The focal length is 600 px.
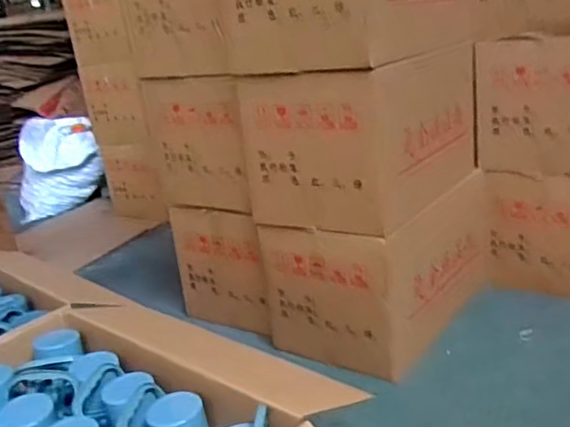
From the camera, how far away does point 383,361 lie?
1.527 metres

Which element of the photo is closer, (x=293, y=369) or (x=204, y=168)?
(x=293, y=369)

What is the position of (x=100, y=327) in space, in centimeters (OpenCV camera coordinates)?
(-37.7, 23.5, 122.9)

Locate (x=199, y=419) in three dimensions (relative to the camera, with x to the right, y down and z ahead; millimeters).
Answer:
(-139, 336, 978)

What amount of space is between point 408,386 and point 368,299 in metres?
0.234

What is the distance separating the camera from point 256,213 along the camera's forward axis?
5.448ft

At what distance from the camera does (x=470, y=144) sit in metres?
1.863

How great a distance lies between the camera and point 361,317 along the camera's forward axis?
5.030ft

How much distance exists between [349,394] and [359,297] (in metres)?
0.479

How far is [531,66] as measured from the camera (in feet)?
5.591

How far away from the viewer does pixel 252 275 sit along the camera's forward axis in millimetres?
1828

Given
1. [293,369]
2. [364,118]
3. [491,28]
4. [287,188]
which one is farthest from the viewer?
[491,28]

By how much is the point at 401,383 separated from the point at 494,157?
77.9cm

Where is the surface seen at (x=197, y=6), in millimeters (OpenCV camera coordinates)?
(-224, -534, 1547)

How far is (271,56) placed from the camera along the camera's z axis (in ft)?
4.623

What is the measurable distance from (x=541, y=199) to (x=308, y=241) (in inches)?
30.06

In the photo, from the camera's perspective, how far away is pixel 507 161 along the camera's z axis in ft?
5.990

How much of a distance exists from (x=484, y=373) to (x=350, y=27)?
91.4cm

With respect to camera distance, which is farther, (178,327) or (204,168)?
(204,168)

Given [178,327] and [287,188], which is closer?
[178,327]

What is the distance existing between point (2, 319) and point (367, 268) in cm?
84.9

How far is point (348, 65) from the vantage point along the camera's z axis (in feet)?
4.332

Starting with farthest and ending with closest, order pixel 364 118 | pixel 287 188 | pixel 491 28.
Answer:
pixel 491 28 > pixel 287 188 > pixel 364 118
